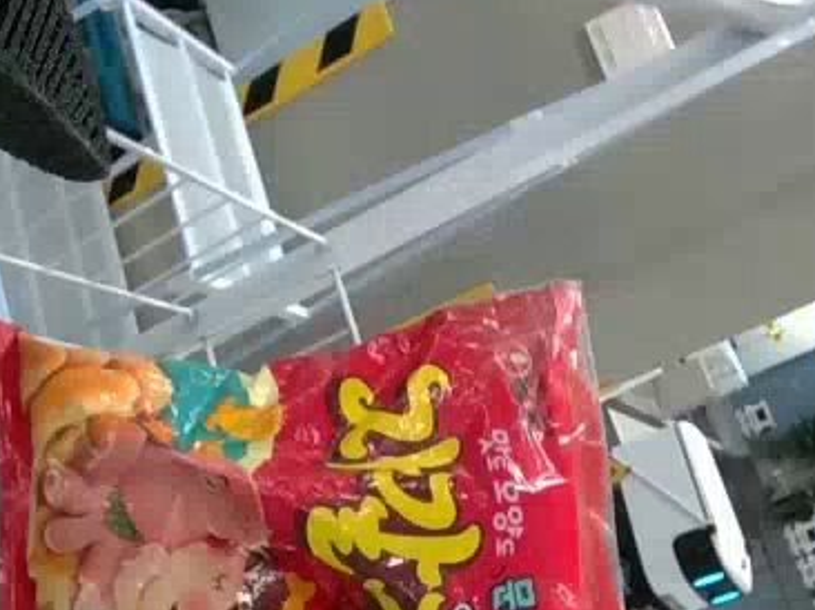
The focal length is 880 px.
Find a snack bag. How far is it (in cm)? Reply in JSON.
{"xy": [370, 526], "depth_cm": 26.8}
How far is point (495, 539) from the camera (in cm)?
27.8
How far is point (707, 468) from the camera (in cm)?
386.6
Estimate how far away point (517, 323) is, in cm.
32.5
